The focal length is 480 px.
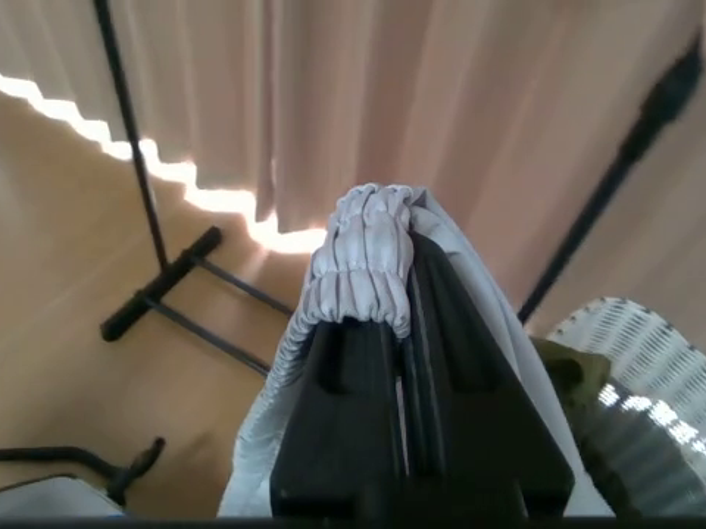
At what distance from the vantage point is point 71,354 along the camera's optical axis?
96.5 centimetres

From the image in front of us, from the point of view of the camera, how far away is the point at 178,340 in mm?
1007

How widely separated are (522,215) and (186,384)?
2.484ft

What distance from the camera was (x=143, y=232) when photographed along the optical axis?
1.169 metres

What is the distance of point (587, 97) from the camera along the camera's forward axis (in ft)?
2.475

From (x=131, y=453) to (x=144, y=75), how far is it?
79.7 cm

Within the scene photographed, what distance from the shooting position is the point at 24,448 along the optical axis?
2.786 feet

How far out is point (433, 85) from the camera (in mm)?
838

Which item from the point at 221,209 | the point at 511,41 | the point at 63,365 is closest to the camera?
the point at 511,41

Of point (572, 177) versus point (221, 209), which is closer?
point (572, 177)

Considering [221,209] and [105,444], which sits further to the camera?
[221,209]

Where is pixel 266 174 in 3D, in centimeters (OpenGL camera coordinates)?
(-20.4, 21.7, -114.8)

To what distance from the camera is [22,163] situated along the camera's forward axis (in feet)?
4.075

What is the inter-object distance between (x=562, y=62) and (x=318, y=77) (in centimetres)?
42.9

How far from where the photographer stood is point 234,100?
1030 mm

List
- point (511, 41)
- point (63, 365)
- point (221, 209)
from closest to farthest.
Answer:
point (511, 41), point (63, 365), point (221, 209)

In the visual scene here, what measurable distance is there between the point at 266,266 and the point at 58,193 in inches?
22.47

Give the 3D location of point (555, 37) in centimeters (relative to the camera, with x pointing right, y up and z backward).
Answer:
(30.2, 33.9, -70.9)

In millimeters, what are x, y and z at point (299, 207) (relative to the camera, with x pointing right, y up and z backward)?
(-130, 139, -1179)

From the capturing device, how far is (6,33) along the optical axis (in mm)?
1157

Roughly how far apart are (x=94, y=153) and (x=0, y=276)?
41.6 centimetres

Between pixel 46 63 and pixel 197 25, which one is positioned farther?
pixel 46 63

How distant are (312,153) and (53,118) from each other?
83.3 centimetres
